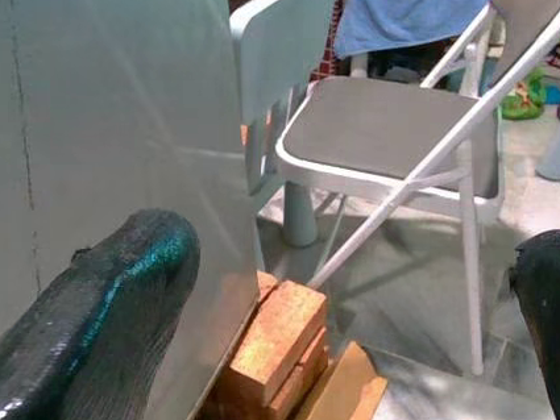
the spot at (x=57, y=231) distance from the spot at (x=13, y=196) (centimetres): 4.8
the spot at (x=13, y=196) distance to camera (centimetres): 35.6
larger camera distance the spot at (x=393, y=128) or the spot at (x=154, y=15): spot at (x=393, y=128)
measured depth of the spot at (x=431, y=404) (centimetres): 87.5
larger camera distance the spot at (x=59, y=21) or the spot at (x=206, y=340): spot at (x=206, y=340)
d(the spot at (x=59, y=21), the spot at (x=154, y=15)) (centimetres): 10.9
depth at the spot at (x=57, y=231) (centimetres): 39.6
